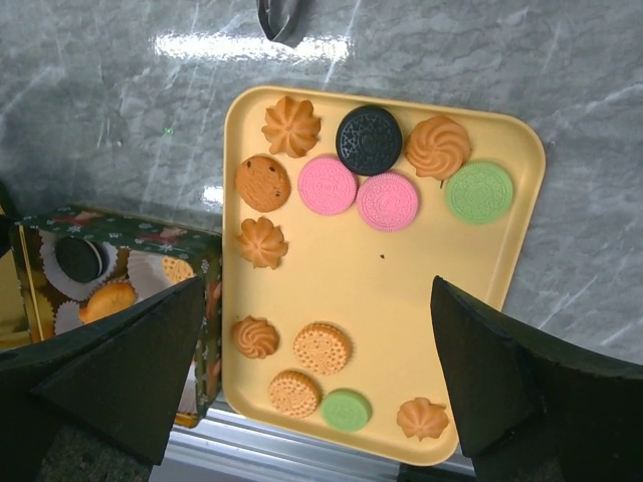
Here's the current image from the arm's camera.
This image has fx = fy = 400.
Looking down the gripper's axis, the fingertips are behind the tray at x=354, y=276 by 9.9 cm.
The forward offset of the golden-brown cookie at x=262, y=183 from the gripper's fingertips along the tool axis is 14.5 cm.
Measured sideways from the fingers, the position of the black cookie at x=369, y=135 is 3.1 cm to the right.
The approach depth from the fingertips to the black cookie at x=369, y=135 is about 14.4 cm.
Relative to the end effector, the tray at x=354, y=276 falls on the right.
